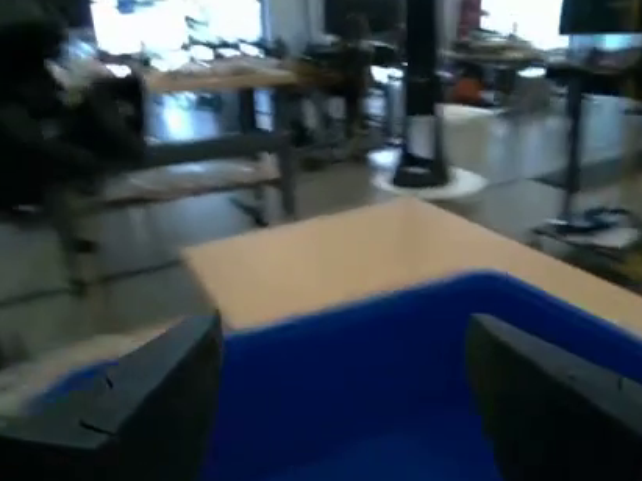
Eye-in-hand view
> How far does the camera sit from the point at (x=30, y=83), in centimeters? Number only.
35.6
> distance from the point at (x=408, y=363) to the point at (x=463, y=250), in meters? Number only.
0.673
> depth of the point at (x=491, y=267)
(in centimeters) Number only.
111.4
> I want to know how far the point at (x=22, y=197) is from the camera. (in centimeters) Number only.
32.7
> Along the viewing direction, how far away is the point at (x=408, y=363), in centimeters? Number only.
57.5
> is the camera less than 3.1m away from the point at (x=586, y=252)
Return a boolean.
True
